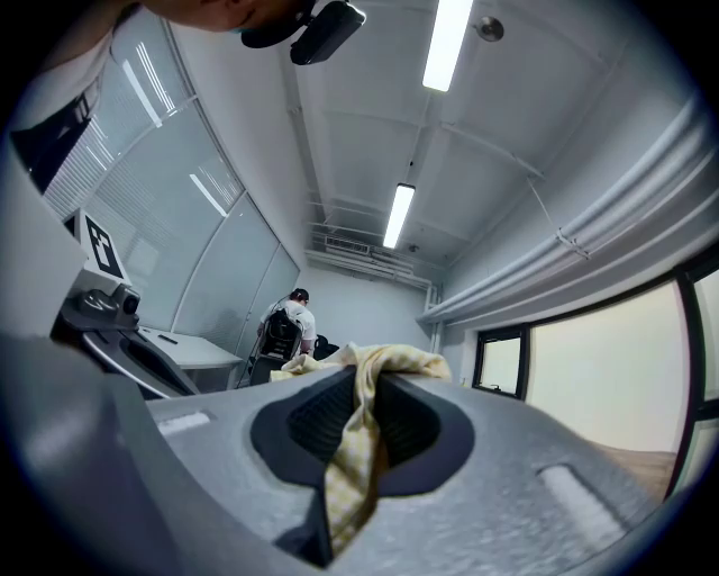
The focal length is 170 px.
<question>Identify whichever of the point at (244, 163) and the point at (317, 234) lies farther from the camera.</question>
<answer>The farther one is the point at (317, 234).</answer>
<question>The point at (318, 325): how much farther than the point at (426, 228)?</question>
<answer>Around 0.54 meters deeper.</answer>
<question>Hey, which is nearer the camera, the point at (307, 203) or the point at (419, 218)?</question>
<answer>Looks like the point at (419, 218).</answer>
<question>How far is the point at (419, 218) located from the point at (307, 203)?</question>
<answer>Best guess: 2.28 meters.</answer>
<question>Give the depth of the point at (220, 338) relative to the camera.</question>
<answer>Its depth is about 1.81 meters.</answer>
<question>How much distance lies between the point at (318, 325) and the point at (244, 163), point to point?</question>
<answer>About 3.16 meters, straight-line.</answer>
